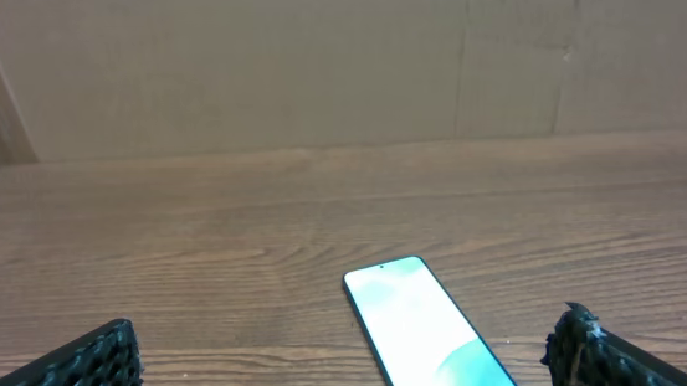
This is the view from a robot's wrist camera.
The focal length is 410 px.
In this image, how far are the gripper's fingertips from the phone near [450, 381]?
Answer: 19.6 centimeters
